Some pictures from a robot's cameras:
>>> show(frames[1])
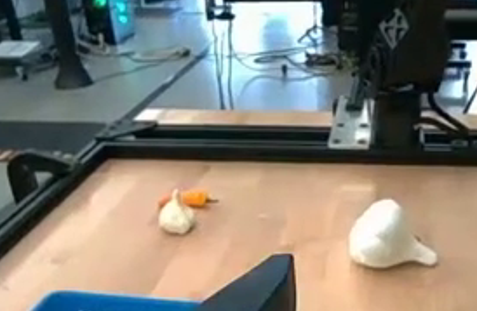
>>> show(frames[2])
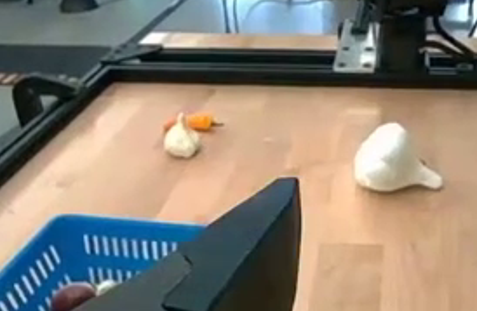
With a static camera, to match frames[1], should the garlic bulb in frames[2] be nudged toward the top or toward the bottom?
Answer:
Toward the bottom.
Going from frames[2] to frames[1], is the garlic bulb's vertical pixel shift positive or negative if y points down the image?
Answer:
Positive.
